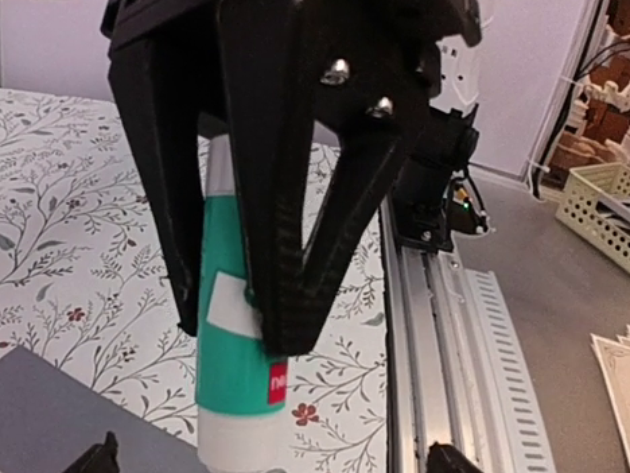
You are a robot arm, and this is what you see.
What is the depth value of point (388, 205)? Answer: 22.1 inches
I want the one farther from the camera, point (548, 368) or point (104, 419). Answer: point (548, 368)
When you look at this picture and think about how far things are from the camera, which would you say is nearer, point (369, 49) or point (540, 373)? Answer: point (369, 49)
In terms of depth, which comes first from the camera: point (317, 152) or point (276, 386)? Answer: point (276, 386)
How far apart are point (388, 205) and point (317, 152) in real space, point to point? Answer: 5.9 inches
